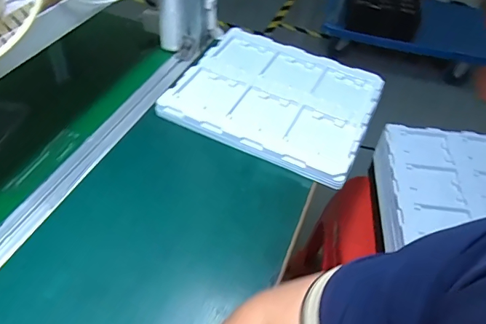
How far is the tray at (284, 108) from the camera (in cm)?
72.4
